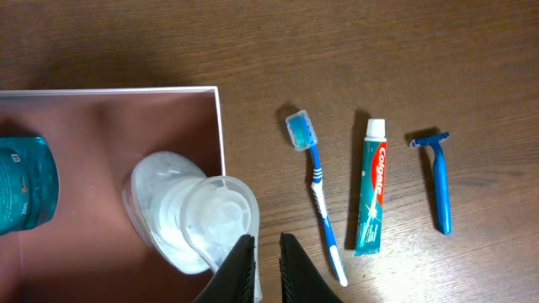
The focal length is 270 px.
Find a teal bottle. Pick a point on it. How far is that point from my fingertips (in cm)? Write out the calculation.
Where the fingertips would meet: pixel (267, 248), depth ≈ 9.5 cm
Teal bottle: pixel (29, 172), depth ≈ 21.3 cm
Ahead = object depth - fingertip depth = 21.3 - 9.5 = 11.8 cm
Right of the fingertips ≈ -18.9 cm
Down from the fingertips ≈ -1.7 cm
Distance = √(ahead² + right² + down²) = √(11.8² + (-18.9)² + (-1.7)²) = 22.3 cm
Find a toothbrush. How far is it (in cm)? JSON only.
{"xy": [298, 122], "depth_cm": 26.8}
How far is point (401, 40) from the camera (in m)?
0.295
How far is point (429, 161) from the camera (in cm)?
30.5
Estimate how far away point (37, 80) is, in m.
0.247
